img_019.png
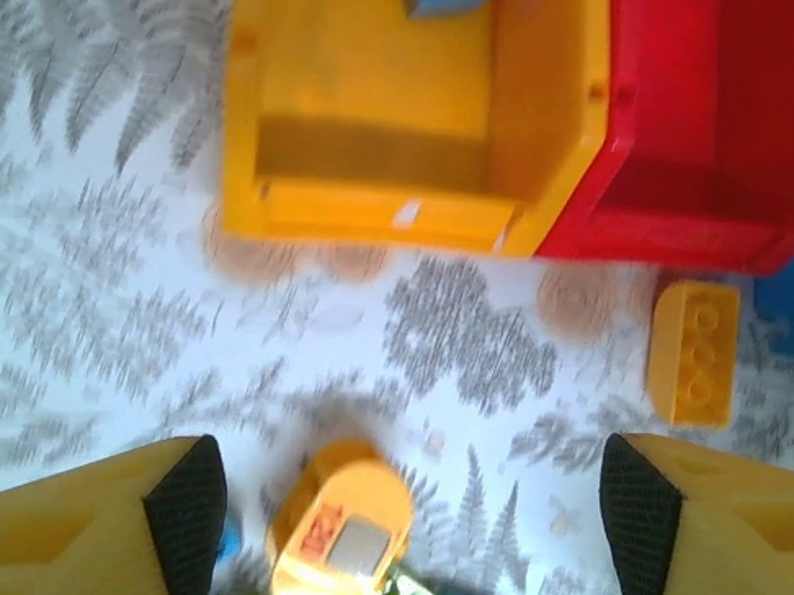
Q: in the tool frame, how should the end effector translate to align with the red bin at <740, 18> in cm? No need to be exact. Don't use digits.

Sixteen centimetres to the right, three centimetres up

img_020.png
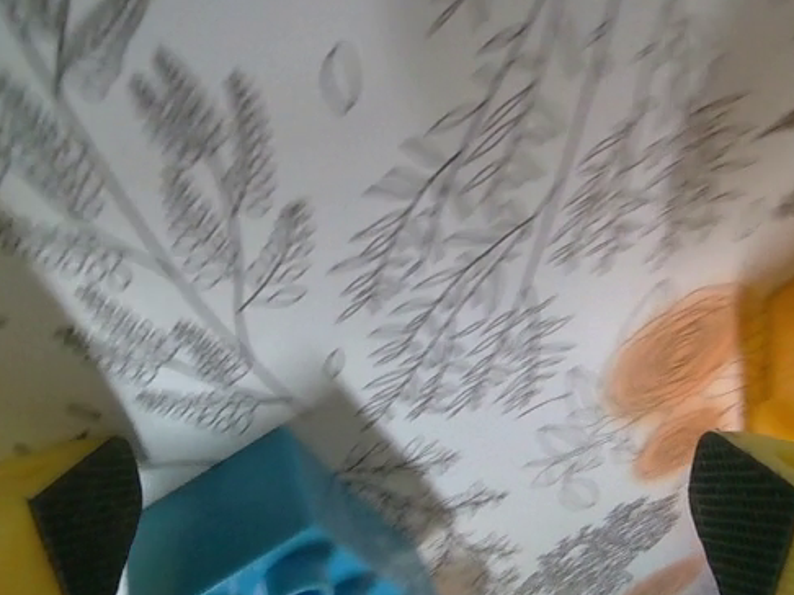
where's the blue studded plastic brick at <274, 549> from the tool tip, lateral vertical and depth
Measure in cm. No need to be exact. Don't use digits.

Two centimetres to the left, one centimetre down, one centimetre back

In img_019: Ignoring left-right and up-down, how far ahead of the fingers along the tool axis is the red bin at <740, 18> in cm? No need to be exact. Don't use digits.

Twenty-four centimetres

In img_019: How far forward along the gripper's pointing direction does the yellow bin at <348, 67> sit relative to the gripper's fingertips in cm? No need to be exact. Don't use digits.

Twenty centimetres

